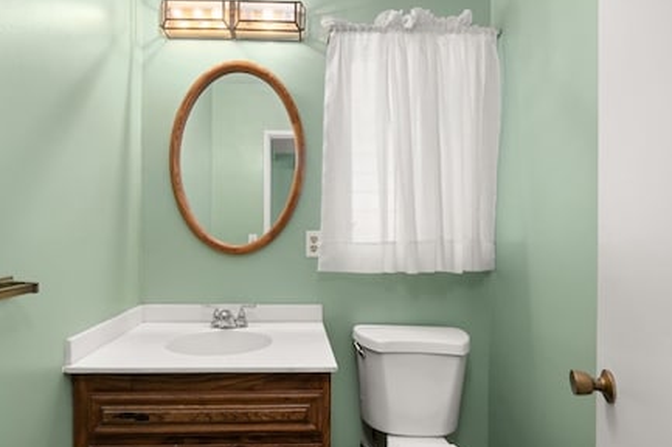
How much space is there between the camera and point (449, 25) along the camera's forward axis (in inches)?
74.4

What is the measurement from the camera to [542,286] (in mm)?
1573

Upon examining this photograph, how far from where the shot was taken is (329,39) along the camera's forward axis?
1.86m

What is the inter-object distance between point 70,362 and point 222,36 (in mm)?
1420

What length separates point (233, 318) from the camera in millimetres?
1774

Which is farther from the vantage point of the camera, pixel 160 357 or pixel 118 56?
pixel 118 56

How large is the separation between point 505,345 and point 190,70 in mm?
1776

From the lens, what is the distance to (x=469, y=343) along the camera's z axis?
72.9 inches

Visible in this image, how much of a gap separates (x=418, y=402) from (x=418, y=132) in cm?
108

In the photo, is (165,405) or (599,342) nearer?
(599,342)

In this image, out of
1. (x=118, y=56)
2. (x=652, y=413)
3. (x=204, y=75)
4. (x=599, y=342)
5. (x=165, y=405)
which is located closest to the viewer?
(x=652, y=413)

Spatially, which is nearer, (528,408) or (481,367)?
(528,408)

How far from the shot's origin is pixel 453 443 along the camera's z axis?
196 cm

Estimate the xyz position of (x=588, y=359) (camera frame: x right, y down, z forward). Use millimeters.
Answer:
(725, 396, 1317)

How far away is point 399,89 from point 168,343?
136cm

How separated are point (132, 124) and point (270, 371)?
1174 millimetres

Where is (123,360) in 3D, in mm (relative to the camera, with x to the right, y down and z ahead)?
(-655, 422, 1266)

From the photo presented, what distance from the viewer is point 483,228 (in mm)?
1869

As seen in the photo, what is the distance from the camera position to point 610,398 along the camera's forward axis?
80 centimetres

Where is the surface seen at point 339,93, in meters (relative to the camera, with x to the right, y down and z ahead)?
(0.00, -0.54, 1.85)

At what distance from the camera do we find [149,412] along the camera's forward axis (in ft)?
4.05

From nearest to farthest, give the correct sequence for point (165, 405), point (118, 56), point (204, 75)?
1. point (165, 405)
2. point (118, 56)
3. point (204, 75)

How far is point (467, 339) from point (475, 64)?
1.12 metres
